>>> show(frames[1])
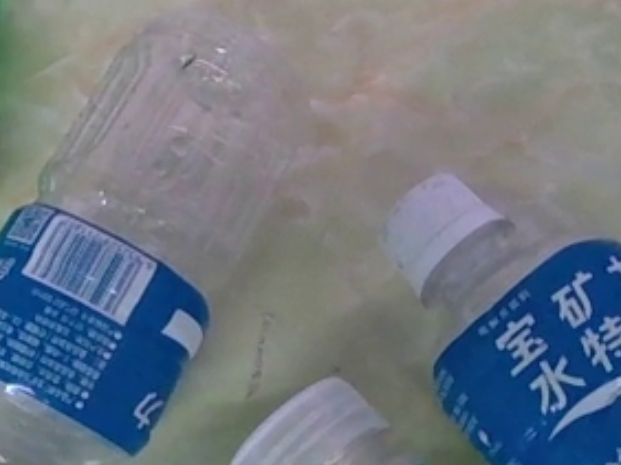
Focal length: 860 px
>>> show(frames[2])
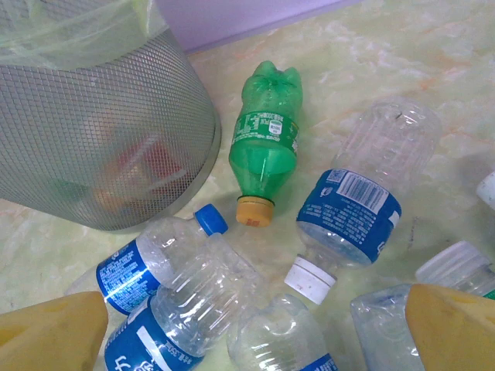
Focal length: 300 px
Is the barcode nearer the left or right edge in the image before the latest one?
left
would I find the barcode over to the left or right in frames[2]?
right
